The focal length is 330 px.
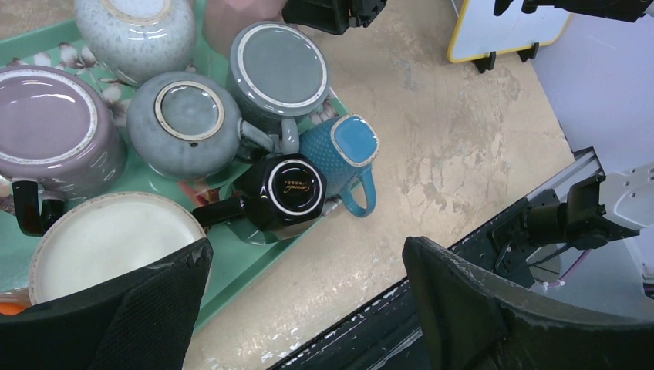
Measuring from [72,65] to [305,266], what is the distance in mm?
311

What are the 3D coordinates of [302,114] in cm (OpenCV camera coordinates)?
(-2.8, -7.1, 32.1)

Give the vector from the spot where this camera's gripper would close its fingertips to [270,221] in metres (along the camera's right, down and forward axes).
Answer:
(-0.042, 0.002, 0.117)

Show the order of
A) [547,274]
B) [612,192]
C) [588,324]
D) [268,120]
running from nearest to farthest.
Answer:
[588,324], [268,120], [612,192], [547,274]

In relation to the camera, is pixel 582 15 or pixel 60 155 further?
pixel 582 15

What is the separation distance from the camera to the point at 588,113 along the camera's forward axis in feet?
2.246

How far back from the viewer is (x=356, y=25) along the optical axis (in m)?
0.294

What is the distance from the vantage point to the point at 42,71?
232mm

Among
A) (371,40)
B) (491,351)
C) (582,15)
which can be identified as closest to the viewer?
(491,351)

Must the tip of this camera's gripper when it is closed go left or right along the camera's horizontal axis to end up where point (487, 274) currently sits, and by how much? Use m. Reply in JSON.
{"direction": "right", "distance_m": 0.055}

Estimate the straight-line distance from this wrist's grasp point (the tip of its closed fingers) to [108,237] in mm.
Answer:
149

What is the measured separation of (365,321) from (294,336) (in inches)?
3.47

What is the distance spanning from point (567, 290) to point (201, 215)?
60.6 cm

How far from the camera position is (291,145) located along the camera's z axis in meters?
0.325

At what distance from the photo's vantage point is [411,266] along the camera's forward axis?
146mm

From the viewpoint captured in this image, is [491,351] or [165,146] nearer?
[491,351]

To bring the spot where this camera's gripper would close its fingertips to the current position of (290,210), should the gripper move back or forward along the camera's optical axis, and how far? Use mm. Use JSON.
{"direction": "forward", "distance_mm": 116}

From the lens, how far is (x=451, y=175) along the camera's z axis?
516 millimetres

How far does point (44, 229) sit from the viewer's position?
253mm

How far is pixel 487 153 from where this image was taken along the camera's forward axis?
0.564m

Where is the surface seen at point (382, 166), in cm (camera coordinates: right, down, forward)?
(6.9, -2.9, 46.0)

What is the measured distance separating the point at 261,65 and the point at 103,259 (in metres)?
0.209

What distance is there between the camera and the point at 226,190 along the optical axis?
35.7 cm

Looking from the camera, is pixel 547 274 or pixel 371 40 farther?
pixel 547 274

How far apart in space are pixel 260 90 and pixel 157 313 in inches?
9.50

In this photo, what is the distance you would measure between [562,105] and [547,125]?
4.13 inches

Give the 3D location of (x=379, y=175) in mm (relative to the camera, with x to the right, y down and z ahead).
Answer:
(64, -18, 455)
